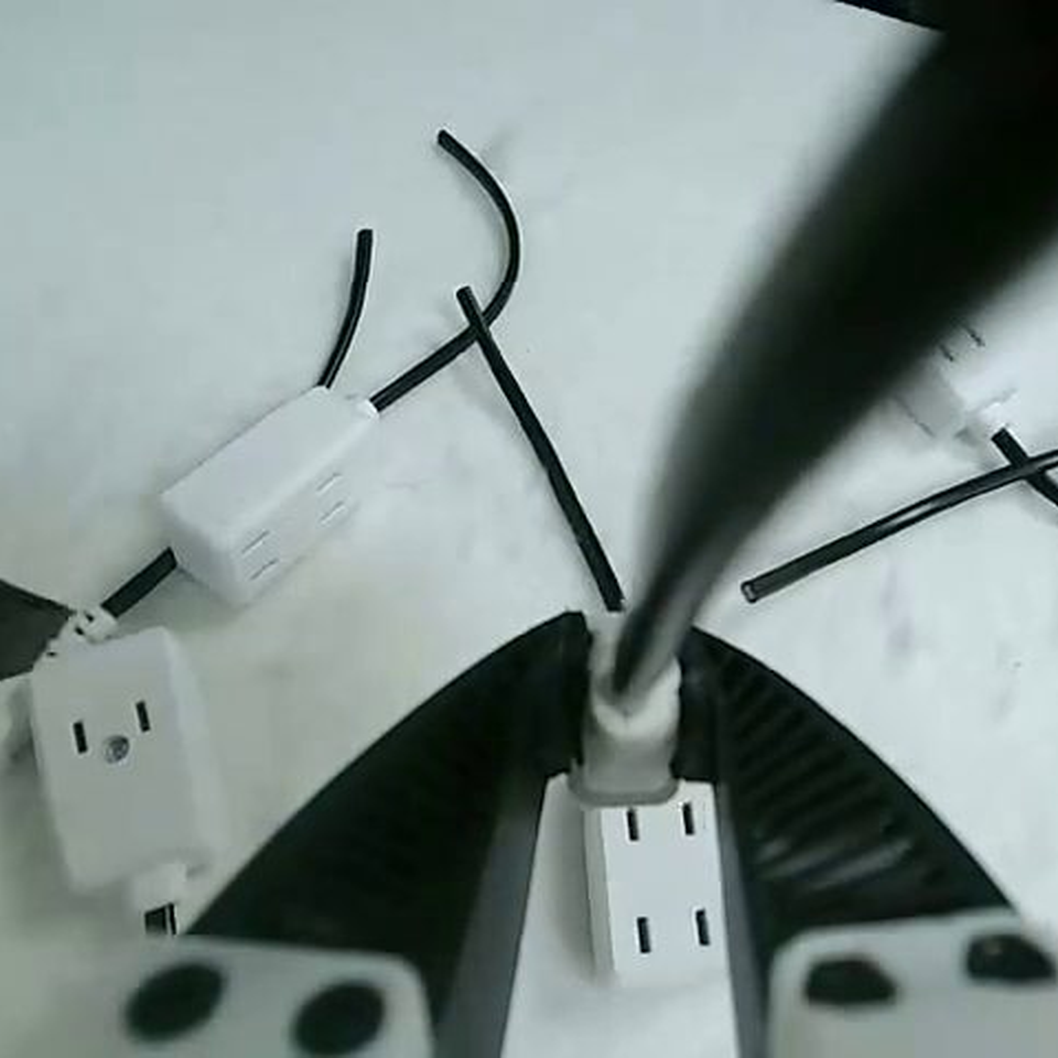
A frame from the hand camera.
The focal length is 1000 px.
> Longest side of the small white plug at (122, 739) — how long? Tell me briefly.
I'd put the small white plug at (122, 739) at 55 mm.
